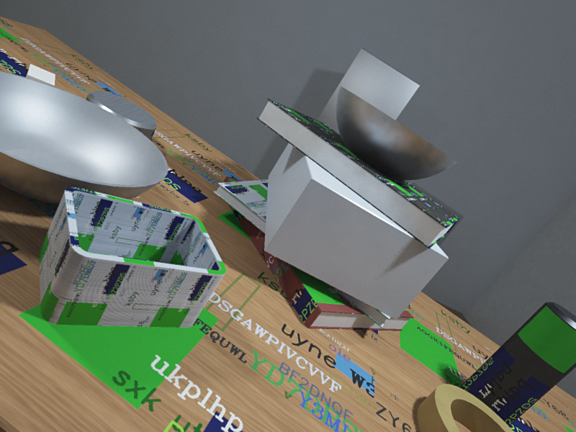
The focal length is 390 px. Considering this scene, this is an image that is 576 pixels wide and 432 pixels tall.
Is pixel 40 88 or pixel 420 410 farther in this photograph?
pixel 40 88

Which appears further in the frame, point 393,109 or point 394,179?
point 393,109

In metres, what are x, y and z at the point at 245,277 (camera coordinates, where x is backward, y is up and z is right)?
(-0.370, -0.059, -0.040)

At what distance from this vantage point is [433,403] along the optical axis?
12.71 inches

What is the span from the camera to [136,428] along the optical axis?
7.57 inches

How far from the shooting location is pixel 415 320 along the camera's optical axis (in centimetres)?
51.6

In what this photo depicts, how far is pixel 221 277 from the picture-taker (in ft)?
0.849

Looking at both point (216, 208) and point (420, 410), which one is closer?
point (420, 410)

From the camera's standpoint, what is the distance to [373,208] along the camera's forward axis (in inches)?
14.33

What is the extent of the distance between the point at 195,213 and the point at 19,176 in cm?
19.1

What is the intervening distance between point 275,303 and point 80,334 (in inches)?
6.97

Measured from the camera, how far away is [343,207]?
0.341 metres

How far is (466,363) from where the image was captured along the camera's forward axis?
0.487m

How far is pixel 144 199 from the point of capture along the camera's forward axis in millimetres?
388

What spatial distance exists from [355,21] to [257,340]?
2.727m

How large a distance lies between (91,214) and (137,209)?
3.0 cm

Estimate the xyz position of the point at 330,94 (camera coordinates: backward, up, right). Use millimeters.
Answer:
(-2778, 875, 309)
